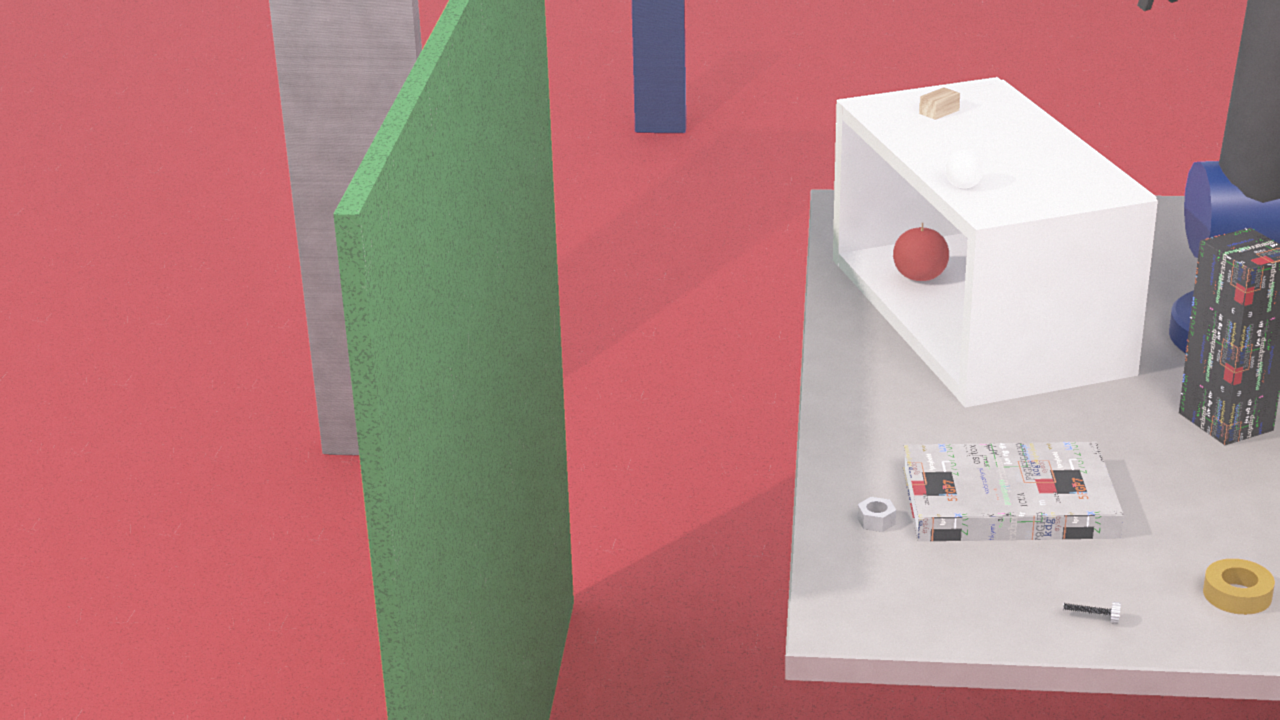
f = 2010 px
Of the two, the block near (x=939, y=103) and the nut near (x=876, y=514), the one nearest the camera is the nut.
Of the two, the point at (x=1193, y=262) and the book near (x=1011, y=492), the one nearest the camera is the book near (x=1011, y=492).
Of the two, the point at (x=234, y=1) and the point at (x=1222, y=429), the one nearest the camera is the point at (x=1222, y=429).
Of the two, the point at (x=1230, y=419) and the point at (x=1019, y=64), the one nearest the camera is the point at (x=1230, y=419).
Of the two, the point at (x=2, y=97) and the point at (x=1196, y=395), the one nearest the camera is the point at (x=1196, y=395).
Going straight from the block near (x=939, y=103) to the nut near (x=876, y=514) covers 0.6 m.
